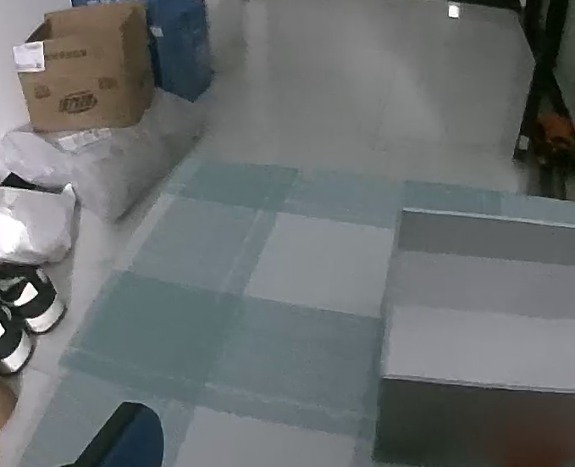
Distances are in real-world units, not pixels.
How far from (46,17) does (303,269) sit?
1078 millimetres

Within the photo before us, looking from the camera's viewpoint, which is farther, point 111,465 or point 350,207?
point 350,207

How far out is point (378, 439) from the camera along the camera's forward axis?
0.626 ft

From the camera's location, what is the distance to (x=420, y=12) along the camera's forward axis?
2.08 m

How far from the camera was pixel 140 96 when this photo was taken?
1077mm

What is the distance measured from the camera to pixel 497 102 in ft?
4.59

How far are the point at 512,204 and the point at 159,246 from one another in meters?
0.24

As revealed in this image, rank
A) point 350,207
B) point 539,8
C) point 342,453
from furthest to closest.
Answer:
1. point 539,8
2. point 350,207
3. point 342,453

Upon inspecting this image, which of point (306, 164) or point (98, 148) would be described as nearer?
point (98, 148)

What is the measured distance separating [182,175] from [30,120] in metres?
0.90

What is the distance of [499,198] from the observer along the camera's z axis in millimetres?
344

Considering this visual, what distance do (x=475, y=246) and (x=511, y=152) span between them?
41.60 inches

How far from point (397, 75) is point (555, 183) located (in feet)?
2.22

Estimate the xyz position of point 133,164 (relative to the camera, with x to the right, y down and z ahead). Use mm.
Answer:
(-317, -140, 1031)

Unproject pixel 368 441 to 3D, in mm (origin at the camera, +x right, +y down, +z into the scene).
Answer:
(33, 90, 212)

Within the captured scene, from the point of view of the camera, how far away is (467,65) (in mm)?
1608

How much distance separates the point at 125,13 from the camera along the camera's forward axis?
1.01 meters

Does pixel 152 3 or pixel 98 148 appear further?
pixel 152 3

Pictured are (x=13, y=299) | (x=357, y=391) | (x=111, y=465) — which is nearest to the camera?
(x=111, y=465)

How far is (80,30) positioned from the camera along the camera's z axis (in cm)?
103.7

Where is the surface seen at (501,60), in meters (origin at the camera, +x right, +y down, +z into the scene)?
(0.732, -0.624, 1.663)

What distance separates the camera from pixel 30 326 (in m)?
0.78

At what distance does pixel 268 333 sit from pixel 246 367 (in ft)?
0.08
